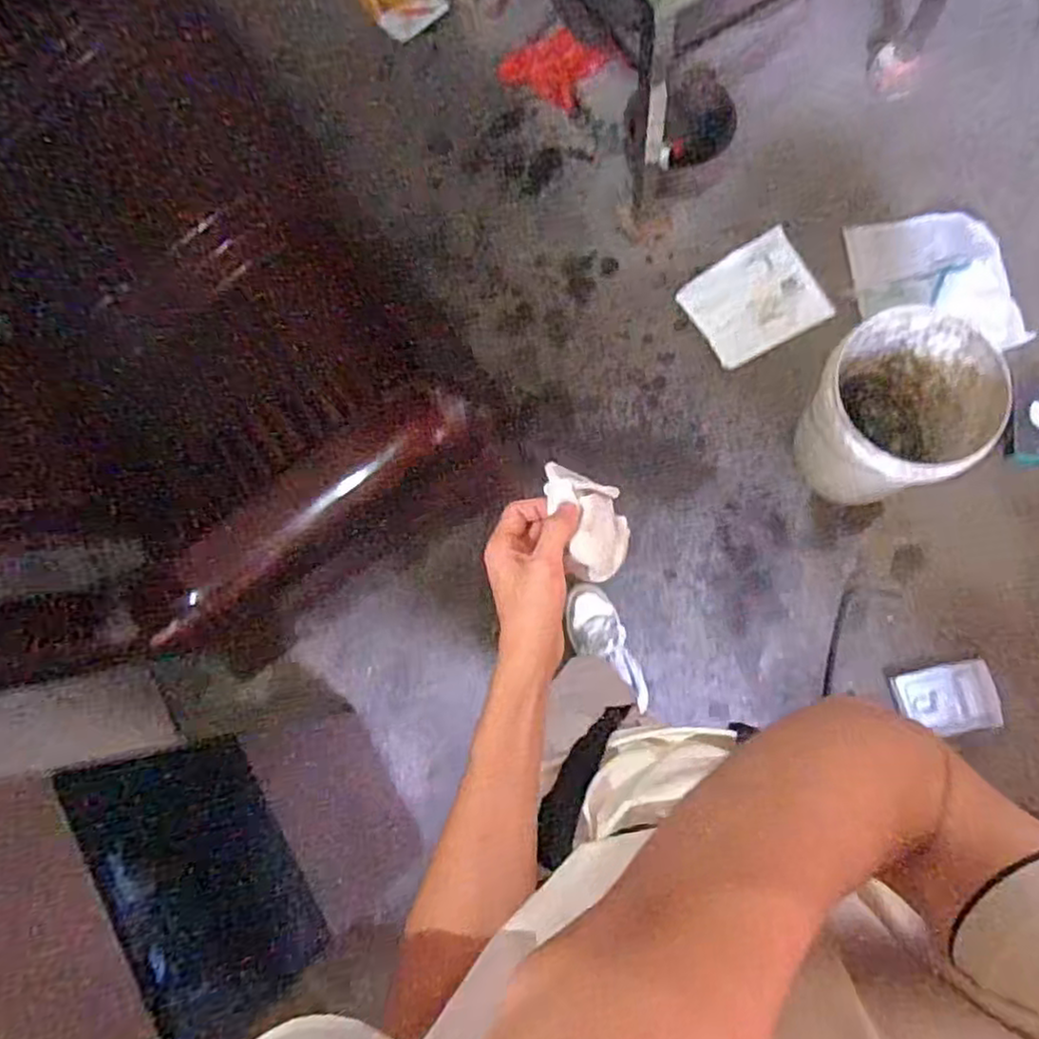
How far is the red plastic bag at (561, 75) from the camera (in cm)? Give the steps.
Endpoints: (497, 65), (579, 107)
Real size: about 18.5 cm
Size in pixels = sqrt((579 - 497)^2 + (107 - 65)^2) = 92 px
Focal length: about 700 px
Distance = focal length * real size / size in pixels = 700 * 18.5 / 92 = 140.8 cm
